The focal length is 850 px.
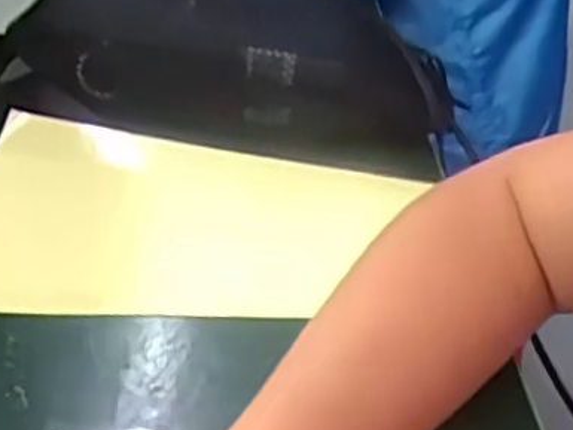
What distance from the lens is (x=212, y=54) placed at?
52.3cm

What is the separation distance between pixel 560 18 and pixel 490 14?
0.256 ft

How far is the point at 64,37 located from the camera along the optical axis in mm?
558

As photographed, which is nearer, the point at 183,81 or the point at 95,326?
the point at 95,326

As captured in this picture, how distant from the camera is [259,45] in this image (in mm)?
536

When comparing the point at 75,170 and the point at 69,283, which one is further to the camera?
the point at 69,283

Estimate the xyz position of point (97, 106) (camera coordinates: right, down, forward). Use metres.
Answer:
(-0.125, -0.072, 0.558)

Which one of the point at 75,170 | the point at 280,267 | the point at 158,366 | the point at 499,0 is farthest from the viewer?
the point at 499,0

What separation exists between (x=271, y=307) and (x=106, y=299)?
116 mm

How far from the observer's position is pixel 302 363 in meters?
0.32

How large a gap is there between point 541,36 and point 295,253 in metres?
0.45

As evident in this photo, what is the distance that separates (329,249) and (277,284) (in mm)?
49

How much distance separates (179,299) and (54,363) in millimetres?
231

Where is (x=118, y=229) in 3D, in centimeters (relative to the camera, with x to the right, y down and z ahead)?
(-11.1, 1.0, 56.1)

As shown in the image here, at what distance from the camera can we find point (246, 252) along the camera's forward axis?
573 mm

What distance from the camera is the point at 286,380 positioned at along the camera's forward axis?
314 mm

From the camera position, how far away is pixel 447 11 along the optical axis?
34.98 inches

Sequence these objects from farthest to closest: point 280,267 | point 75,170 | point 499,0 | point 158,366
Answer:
point 499,0, point 280,267, point 75,170, point 158,366

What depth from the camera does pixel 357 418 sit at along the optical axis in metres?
0.33

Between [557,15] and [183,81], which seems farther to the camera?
[557,15]

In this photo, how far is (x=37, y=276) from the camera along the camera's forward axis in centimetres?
57.5

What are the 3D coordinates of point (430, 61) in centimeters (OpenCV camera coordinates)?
(9.5, -10.1, 56.3)

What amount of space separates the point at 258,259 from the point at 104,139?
0.441 feet
